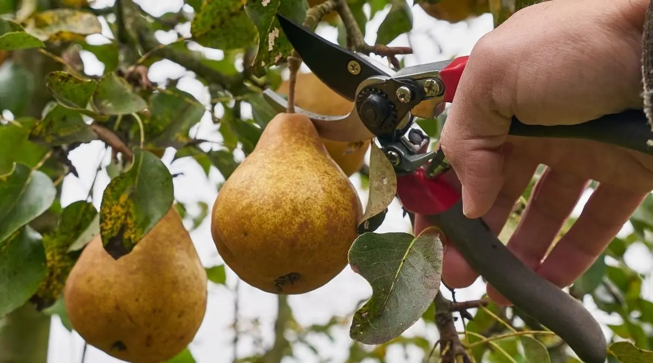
To grasp the yellow spotted leaf @ (135,202), what opening width is needed (cm)? No need to be exact. 3
More than 3 centimeters wide: is that true of the pear @ (287,211)? Yes
Which is at less depth: the green leaf @ (394,282) or the shear jaw @ (327,123)? green leaf
Judging by the image, how wide do you think the green leaf @ (394,282) is (cm)? No need to be exact. 4
What is the true length of the green leaf @ (394,282), not its size in pixels (cm)? No need to be exact. 6
